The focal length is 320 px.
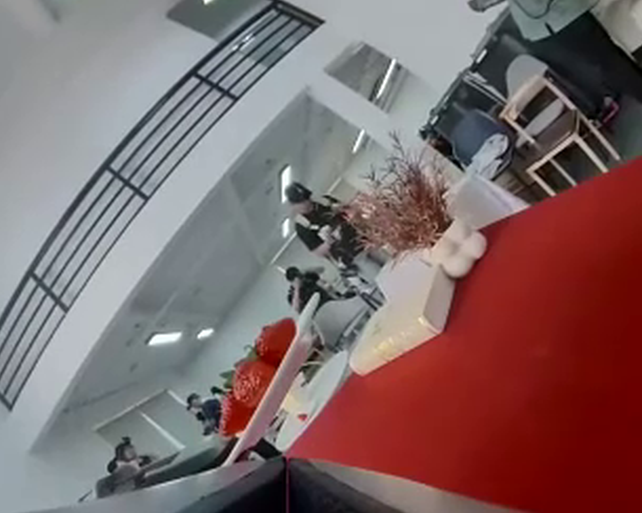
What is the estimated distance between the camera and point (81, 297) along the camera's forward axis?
8.697ft

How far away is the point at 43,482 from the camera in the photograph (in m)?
2.050

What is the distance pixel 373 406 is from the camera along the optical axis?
0.463 meters

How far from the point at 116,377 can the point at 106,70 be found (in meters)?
4.404

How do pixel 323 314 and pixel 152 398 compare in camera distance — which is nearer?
pixel 323 314

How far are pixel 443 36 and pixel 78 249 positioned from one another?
14.134ft

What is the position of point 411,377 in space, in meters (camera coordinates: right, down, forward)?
(0.135, 0.174, 0.437)

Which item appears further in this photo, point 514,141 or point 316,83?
point 316,83

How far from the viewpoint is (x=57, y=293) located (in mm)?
2776

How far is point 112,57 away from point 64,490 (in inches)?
204.59

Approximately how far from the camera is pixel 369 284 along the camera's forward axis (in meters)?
2.357

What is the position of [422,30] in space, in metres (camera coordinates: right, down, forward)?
(1.039, -2.308, 2.925)

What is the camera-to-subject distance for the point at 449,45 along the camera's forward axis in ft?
9.426

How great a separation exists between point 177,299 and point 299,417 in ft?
13.193

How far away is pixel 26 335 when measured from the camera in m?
2.638

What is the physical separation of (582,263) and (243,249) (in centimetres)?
530.1

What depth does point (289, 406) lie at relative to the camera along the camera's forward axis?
43.75 inches

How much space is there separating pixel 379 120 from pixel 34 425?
16.421 feet

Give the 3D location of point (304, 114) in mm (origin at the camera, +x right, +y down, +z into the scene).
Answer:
(-210, -1969, 4309)

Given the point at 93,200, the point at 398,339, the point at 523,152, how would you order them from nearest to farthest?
the point at 398,339
the point at 523,152
the point at 93,200

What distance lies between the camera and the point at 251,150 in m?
3.252

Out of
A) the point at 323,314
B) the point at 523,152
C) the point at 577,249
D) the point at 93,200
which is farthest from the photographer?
the point at 93,200

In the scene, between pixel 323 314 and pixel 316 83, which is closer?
pixel 323 314
